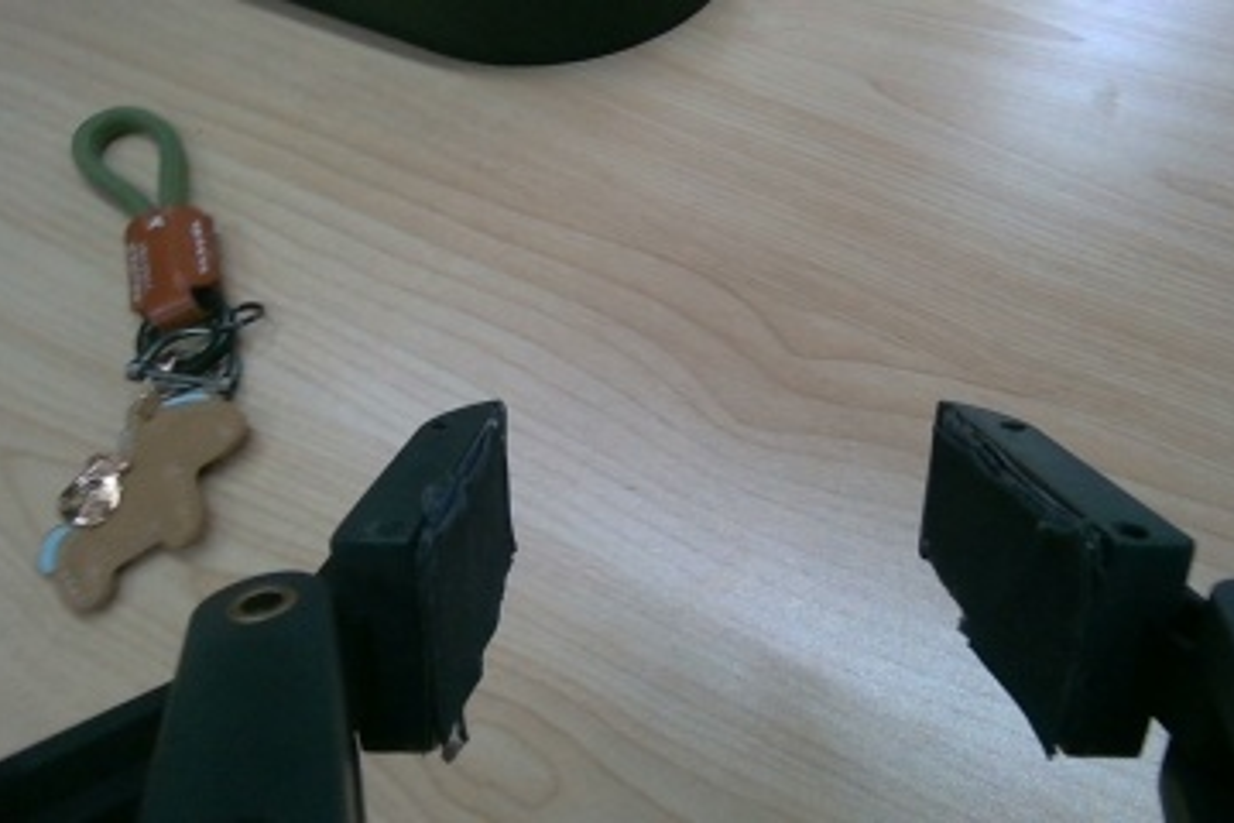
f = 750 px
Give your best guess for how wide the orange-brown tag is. My estimate is 2.6 centimeters.
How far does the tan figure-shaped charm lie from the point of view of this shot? 18.4 centimeters from the camera.
